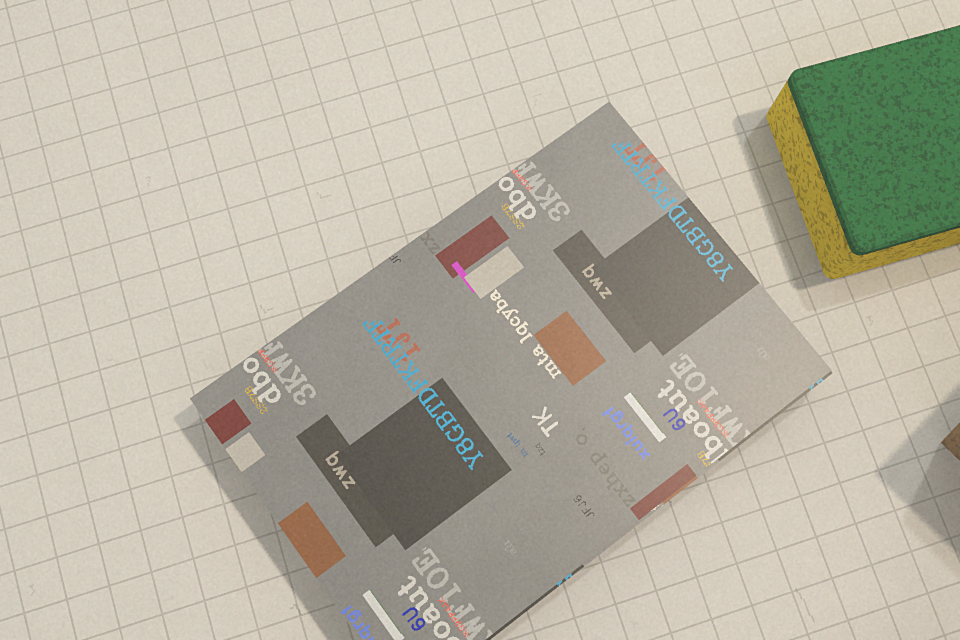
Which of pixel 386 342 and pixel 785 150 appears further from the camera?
pixel 785 150

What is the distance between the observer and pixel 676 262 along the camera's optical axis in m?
0.416

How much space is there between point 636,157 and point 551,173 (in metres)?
0.031

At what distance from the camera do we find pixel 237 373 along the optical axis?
0.405 m

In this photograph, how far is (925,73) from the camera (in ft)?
1.372

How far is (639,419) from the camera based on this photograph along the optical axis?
0.403m

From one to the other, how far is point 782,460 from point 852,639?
64 mm

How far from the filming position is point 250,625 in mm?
409

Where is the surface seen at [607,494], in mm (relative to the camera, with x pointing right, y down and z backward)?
(42, 58, -397)

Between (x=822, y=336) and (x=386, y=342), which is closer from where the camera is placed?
(x=386, y=342)

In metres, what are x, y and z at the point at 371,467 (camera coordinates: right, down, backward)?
(-0.036, 0.049, -0.398)

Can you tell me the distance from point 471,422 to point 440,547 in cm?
4.2

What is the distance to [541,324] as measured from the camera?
410 millimetres

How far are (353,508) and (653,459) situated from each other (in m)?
0.101

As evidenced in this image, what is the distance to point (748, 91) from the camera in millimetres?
456

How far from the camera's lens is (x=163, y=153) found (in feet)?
1.468

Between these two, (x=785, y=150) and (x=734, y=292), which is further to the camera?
(x=785, y=150)

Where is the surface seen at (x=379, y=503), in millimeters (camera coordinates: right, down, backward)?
(-33, 60, -396)

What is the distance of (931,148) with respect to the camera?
41.2 centimetres

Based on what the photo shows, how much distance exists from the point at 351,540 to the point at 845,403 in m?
0.181
